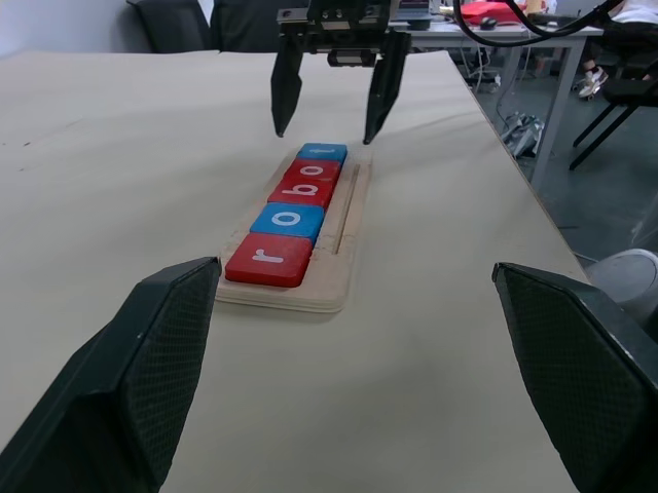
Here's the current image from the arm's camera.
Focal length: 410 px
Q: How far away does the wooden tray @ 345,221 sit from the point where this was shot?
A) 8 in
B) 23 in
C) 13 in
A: A
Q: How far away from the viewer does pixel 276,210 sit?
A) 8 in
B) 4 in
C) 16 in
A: A
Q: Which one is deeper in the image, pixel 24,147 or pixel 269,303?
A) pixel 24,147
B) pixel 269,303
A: A
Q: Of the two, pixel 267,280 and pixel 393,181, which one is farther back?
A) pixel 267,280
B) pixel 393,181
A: B
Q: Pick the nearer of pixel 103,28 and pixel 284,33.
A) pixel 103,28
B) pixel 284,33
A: B
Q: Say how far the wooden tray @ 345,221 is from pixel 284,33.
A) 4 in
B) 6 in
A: B
